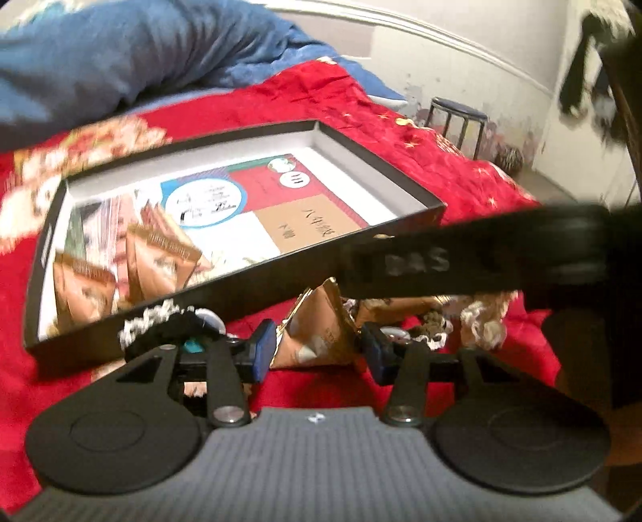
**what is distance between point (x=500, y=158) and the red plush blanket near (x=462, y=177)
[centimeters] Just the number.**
208.7

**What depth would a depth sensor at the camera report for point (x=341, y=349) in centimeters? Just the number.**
13.9

